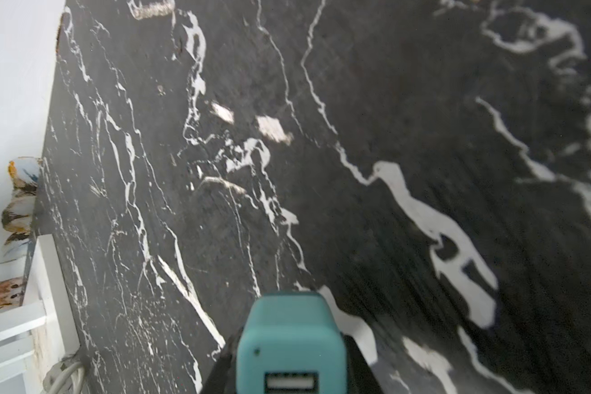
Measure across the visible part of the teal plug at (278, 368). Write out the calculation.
Real size ≈ 2.6 cm
Opposite edges: (236, 368), (346, 368)
Size in pixels = 346 − 236 = 110 px
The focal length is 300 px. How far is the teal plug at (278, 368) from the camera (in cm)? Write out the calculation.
Depth = focal length × real size / size in pixels = 300 × 2.6 / 110 = 7.1 cm
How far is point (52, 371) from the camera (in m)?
0.373
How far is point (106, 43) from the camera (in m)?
0.241
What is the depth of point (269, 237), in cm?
13.9
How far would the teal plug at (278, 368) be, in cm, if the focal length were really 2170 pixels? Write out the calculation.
Depth = focal length × real size / size in pixels = 2170 × 2.6 / 110 = 51.3 cm
